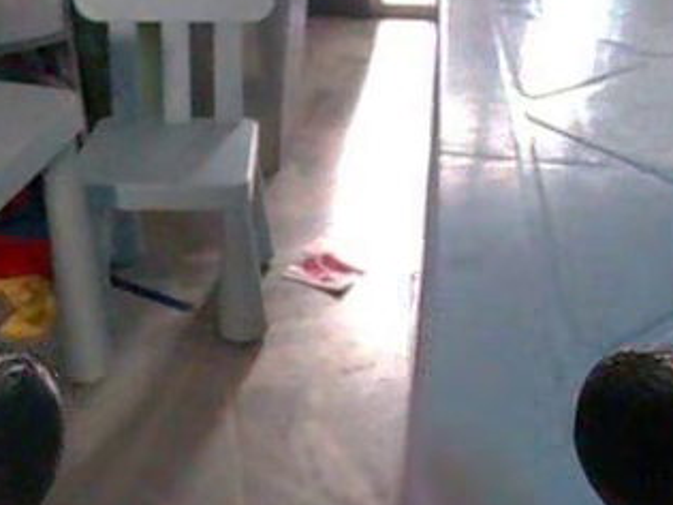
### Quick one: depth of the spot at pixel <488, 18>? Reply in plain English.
The z-distance from the camera to the spot at pixel <488, 18> is 45.2 cm.

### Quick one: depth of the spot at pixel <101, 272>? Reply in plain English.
The z-distance from the camera to the spot at pixel <101, 272> is 124.8 cm.

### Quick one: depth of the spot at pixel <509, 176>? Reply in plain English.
The z-distance from the camera to the spot at pixel <509, 176> is 28.2 cm.

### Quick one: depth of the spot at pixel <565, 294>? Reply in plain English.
The z-distance from the camera to the spot at pixel <565, 294> is 21.9 cm.

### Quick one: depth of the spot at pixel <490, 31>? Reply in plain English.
The z-distance from the camera to the spot at pixel <490, 31> is 43.2 cm.

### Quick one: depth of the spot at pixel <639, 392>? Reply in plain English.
The z-distance from the camera to the spot at pixel <639, 392> is 9.4 cm.

